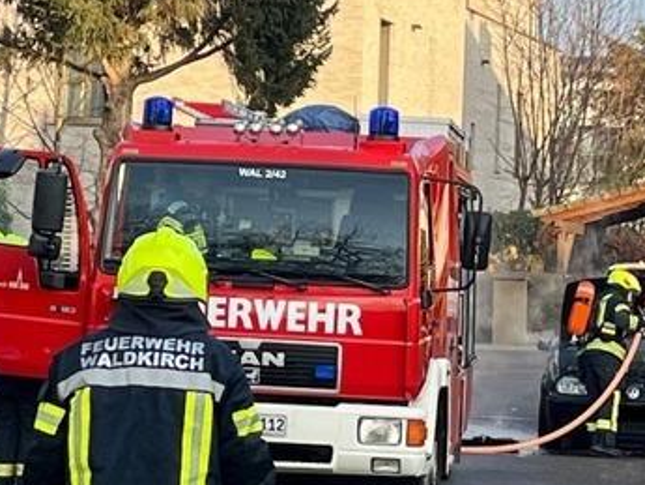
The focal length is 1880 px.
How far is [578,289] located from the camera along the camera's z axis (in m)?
17.8

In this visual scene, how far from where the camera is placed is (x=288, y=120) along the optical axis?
12.5 m

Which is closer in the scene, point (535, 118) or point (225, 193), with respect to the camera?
point (225, 193)

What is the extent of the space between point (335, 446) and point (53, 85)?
3075 cm

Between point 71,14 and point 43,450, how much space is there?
67.5 ft

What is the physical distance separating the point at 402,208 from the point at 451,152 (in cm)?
226

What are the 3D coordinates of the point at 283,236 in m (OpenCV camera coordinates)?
(-0.24, -0.03, 11.54)

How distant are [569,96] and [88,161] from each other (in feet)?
38.9

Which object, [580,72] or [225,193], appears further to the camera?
[580,72]

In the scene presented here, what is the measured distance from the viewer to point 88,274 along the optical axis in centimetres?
1163

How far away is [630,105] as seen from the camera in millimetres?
48808

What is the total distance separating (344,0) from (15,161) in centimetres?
2913

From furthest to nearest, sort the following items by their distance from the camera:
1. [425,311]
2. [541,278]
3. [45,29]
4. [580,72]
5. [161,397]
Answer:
[580,72]
[541,278]
[45,29]
[425,311]
[161,397]

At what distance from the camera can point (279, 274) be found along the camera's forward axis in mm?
11397

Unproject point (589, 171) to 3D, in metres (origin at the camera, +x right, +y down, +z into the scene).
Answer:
(6.92, -1.84, 48.45)

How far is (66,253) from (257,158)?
1.44 m

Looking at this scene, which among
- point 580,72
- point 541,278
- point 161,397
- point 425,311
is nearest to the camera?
point 161,397

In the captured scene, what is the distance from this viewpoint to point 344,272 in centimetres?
1144

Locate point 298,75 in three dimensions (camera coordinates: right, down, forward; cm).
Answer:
(-36, -247, 2791)

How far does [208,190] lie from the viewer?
11669mm

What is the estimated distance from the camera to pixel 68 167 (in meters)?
11.4

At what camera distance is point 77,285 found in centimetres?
1167
